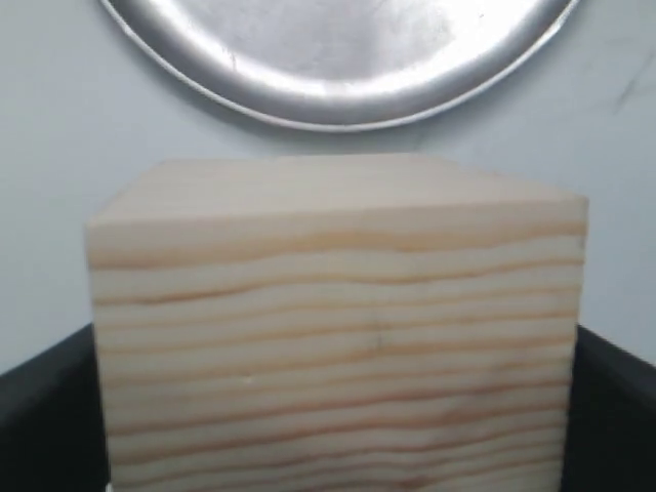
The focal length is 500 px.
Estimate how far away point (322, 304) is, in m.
0.07
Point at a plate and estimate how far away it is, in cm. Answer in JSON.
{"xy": [338, 60], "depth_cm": 24.7}
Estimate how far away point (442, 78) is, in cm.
24.5
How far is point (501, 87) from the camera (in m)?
0.25
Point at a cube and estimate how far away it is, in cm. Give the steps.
Pixel: (338, 306)
Edges: (94, 323), (576, 323)
Size in the image = 576 − 94 = 482 px
Real size ≈ 7.2 cm
Depth = focal length × real size / size in the image = 500 × 7.2 / 482 = 7.5 cm
